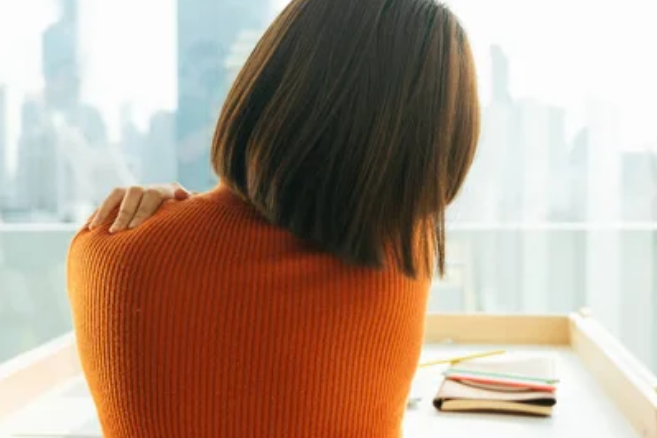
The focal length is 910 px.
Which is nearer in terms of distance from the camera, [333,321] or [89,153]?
[333,321]

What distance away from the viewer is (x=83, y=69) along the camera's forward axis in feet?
6.44

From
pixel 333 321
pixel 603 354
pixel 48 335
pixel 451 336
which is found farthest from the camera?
pixel 48 335

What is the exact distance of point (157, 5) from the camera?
1944mm

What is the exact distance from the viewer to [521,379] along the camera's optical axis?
4.19 ft

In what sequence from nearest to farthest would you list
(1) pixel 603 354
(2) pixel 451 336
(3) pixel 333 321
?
(3) pixel 333 321
(1) pixel 603 354
(2) pixel 451 336

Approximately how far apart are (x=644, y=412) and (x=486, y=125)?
0.87 meters

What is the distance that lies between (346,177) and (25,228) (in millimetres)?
1372

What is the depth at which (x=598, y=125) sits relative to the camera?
1.84m

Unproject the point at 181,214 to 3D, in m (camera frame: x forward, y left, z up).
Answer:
(0.85, 0.13, 0.00)

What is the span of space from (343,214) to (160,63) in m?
1.25

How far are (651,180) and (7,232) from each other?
4.53ft

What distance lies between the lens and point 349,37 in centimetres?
85

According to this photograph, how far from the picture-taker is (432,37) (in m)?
0.86

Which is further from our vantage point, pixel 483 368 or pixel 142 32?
pixel 142 32

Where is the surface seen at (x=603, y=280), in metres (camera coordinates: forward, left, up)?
(1.88, -0.57, -0.13)

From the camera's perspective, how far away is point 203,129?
197 centimetres

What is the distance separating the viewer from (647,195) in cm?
185

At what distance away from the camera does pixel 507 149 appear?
6.11 feet

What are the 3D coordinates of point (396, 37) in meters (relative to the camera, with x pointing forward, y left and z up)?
(0.85, -0.06, 0.17)

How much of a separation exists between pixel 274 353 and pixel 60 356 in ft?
2.51

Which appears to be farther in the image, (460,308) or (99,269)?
(460,308)

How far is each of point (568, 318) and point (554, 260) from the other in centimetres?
25
